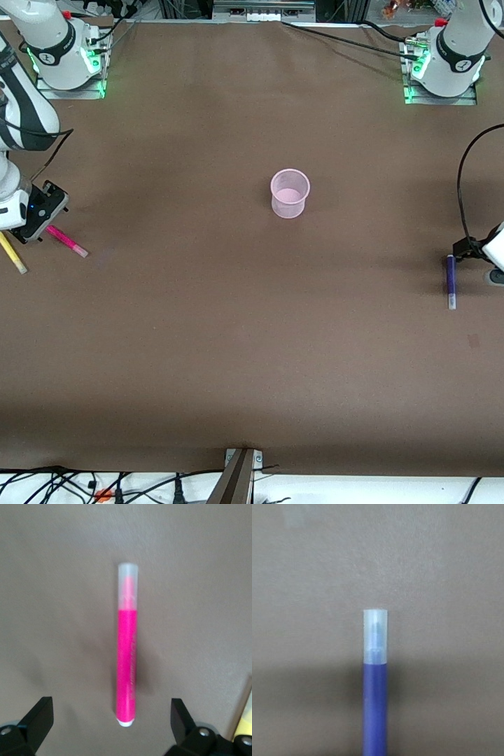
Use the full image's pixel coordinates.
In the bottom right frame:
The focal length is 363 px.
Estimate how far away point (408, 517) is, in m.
0.23
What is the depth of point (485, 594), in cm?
23.5
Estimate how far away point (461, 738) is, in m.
0.25
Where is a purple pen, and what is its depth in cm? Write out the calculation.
Location: (375, 719)
Endpoints: (364, 707), (387, 707)
Span in the image = 387 - 364 = 23 px
Real span ≈ 1.6 cm
Distance from the camera = focal length × real span / span in the image = 363 × 1.6 / 23 = 25.3 cm
